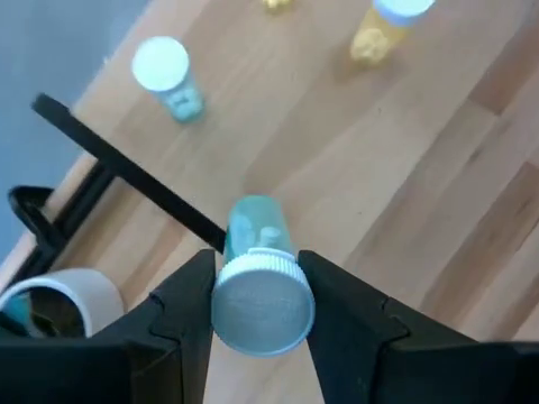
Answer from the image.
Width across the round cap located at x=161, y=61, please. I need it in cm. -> 2.7 cm
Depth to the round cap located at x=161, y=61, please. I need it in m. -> 0.168 m
